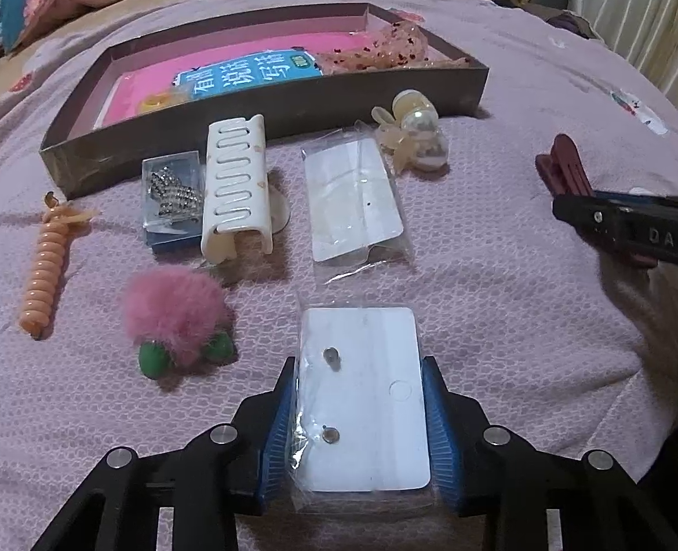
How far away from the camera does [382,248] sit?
14.9 centimetres

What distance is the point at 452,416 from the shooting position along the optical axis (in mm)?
80

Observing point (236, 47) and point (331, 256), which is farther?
point (236, 47)

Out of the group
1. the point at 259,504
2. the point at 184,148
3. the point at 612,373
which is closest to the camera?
the point at 259,504

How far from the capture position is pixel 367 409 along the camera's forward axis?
3.86 inches

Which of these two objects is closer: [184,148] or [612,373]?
[612,373]

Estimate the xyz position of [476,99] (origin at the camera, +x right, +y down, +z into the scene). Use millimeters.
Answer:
(101, -132, 229)

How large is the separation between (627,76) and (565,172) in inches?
18.64

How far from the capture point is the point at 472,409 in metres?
0.081

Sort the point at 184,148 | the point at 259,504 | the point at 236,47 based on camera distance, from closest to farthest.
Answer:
the point at 259,504, the point at 184,148, the point at 236,47

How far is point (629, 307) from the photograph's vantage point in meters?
0.141

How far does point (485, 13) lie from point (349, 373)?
0.694m

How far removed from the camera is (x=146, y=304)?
108 mm

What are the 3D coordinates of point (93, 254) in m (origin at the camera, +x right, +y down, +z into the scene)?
(-0.124, -0.011, 0.150)

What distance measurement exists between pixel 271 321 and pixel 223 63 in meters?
0.273

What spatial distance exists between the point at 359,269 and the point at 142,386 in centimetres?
9.9

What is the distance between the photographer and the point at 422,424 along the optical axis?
0.315ft

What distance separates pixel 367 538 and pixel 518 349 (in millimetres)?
91

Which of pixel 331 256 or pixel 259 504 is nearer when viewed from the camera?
pixel 259 504

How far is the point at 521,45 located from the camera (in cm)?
37.3

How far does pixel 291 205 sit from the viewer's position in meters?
0.170

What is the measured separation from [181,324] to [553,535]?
0.577 ft

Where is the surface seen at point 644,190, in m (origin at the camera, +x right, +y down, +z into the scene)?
(0.243, -0.070, 0.203)
